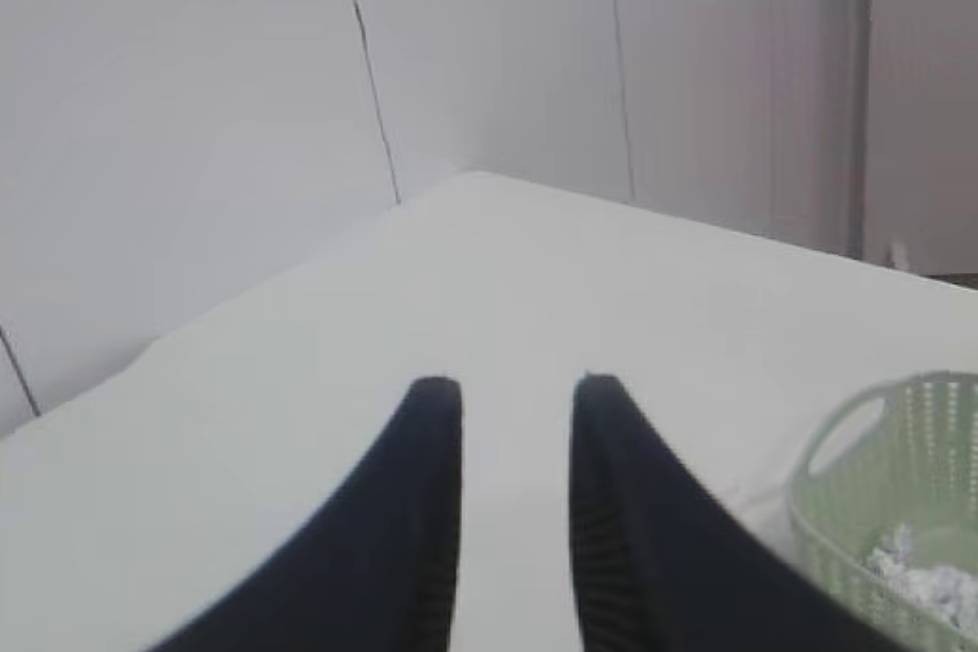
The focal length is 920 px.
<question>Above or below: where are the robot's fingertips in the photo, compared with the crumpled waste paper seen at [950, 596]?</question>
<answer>above</answer>
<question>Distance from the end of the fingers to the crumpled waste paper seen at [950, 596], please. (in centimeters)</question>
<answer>37.5 cm</answer>
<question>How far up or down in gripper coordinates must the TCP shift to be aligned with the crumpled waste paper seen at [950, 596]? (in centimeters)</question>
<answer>down: 23.5 cm</answer>
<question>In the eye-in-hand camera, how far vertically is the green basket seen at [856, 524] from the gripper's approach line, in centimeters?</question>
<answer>down: 25.1 cm</answer>
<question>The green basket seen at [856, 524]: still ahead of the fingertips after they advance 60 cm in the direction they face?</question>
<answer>no</answer>
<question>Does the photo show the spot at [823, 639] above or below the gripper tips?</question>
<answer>below</answer>
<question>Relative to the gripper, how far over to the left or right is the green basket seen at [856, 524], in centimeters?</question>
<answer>right: 17.7 cm</answer>
